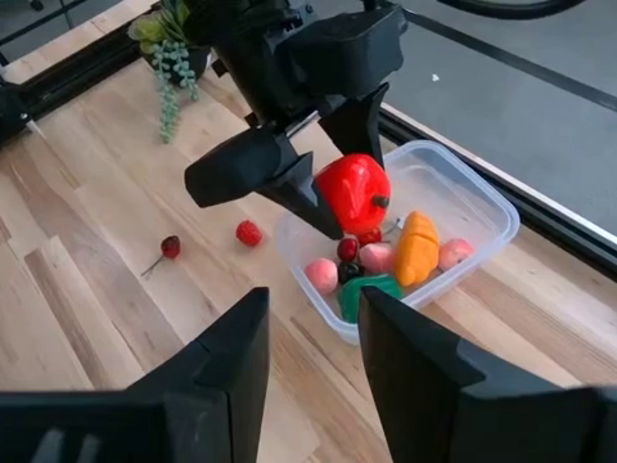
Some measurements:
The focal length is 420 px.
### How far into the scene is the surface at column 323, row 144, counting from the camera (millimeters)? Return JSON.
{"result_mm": 512}

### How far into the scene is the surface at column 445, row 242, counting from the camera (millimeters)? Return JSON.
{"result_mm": 420}

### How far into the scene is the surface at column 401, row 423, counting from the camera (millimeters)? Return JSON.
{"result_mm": 79}

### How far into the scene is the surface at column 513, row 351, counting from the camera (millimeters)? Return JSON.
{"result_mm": 363}

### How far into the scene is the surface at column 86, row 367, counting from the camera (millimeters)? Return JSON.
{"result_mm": 384}

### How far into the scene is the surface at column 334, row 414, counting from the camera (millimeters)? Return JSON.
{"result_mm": 347}

